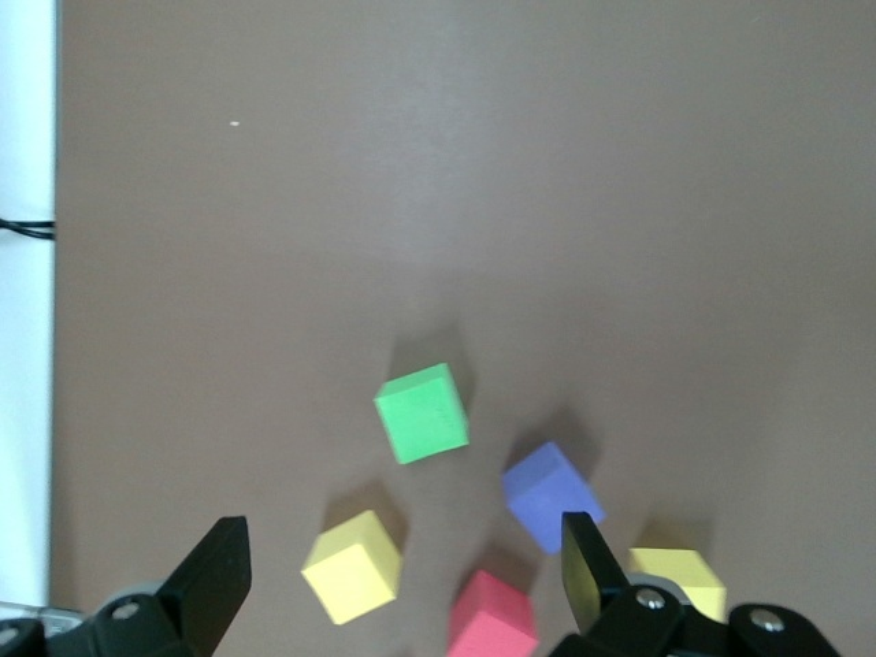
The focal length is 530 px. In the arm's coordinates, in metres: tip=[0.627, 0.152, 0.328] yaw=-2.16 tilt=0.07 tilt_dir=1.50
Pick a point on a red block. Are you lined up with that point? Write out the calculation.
Red block: pixel (490, 616)
Where the gripper would land: (448, 341)
Offset right in the image: about 0.037 m
Offset up in the image: about -0.237 m
Image right, in the arm's axes = (cos(yaw), sin(yaw)) = (cos(-2.16), sin(-2.16)) = (-0.556, -0.831)
Image up, in the arm's axes = (-sin(yaw), cos(yaw)) = (0.831, -0.556)
Move = offset right * image right + offset up * image up = 0.037 * (-0.556, -0.831) + (-0.237) * (0.831, -0.556) = (-0.218, 0.101) m
New position = tip + move = (0.627, 0.152) + (-0.218, 0.101) = (0.409, 0.253) m
Length of the move = sqrt((-0.218)^2 + 0.101^2) = 0.240 m
Lined up (within 0.02 m)? 0.240 >= 0.02, so no
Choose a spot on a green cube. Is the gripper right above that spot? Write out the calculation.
Green cube: pixel (420, 409)
Where the gripper would land: (448, 341)
Offset right in the image: about -0.022 m
Offset up in the image: about -0.047 m
Image right, in the arm's axes = (cos(yaw), sin(yaw)) = (cos(-2.16), sin(-2.16)) = (-0.556, -0.831)
Image up, in the arm's axes = (-sin(yaw), cos(yaw)) = (0.831, -0.556)
Move = offset right * image right + offset up * image up = -0.022 * (-0.556, -0.831) + (-0.047) * (0.831, -0.556) = (-0.027, 0.044) m
New position = tip + move = (0.627, 0.152) + (-0.027, 0.044) = (0.600, 0.196) m
Length of the move = sqrt((-0.027)^2 + 0.044^2) = 0.052 m
Lined up (within 0.02 m)? 0.052 >= 0.02, so no
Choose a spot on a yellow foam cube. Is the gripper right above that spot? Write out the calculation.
Yellow foam cube: pixel (351, 568)
Where the gripper would land: (448, 341)
Offset right in the image: about -0.085 m
Offset up in the image: about -0.191 m
Image right, in the arm's axes = (cos(yaw), sin(yaw)) = (cos(-2.16), sin(-2.16)) = (-0.556, -0.831)
Image up, in the arm's axes = (-sin(yaw), cos(yaw)) = (0.831, -0.556)
Move = offset right * image right + offset up * image up = -0.085 * (-0.556, -0.831) + (-0.191) * (0.831, -0.556) = (-0.111, 0.177) m
New position = tip + move = (0.627, 0.152) + (-0.111, 0.177) = (0.516, 0.329) m
Length of the move = sqrt((-0.111)^2 + 0.177^2) = 0.209 m
Lined up (within 0.02 m)? 0.209 >= 0.02, so no
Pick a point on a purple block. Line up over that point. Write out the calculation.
Purple block: pixel (545, 486)
Where the gripper would land: (448, 341)
Offset right in the image: about 0.083 m
Offset up in the image: about -0.114 m
Image right, in the arm's axes = (cos(yaw), sin(yaw)) = (cos(-2.16), sin(-2.16)) = (-0.556, -0.831)
Image up, in the arm's axes = (-sin(yaw), cos(yaw)) = (0.831, -0.556)
Move = offset right * image right + offset up * image up = 0.083 * (-0.556, -0.831) + (-0.114) * (0.831, -0.556) = (-0.141, -0.006) m
New position = tip + move = (0.627, 0.152) + (-0.141, -0.006) = (0.486, 0.146) m
Length of the move = sqrt((-0.141)^2 + (-0.006)^2) = 0.141 m
Already lined up (within 0.02 m)? 0.141 >= 0.02, so no
